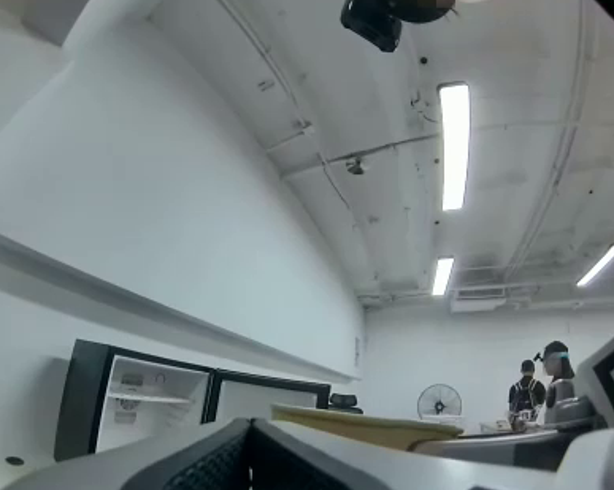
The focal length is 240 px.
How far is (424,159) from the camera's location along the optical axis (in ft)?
8.380

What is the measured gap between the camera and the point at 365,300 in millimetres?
4830

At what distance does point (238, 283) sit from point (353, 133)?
1.724 meters

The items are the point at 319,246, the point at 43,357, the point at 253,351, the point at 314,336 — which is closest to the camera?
the point at 43,357

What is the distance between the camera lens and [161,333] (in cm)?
102.8

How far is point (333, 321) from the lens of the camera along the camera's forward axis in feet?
10.231

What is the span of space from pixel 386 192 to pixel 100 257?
2886 mm

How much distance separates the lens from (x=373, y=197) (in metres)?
3.004

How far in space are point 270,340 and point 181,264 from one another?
0.952m

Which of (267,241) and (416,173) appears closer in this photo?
(267,241)

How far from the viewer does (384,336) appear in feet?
15.391

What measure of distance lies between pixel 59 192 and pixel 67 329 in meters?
0.544

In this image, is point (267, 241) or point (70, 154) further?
point (267, 241)

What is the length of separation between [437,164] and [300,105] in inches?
61.50

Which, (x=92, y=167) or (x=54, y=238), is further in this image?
(x=92, y=167)

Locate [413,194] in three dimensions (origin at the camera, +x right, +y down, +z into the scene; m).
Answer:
(1.263, -0.624, 2.942)

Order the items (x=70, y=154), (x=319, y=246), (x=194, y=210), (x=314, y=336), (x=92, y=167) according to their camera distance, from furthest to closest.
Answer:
(x=319, y=246) > (x=314, y=336) > (x=194, y=210) > (x=92, y=167) > (x=70, y=154)

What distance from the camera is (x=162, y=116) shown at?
1.163m

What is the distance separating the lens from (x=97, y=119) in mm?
787

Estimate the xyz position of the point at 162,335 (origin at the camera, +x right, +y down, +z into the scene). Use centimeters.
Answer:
(-74.7, 45.6, 103.2)

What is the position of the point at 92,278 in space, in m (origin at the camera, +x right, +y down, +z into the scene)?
(-0.803, 0.086, 0.676)

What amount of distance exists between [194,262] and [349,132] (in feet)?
6.056

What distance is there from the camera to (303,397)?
0.703 metres
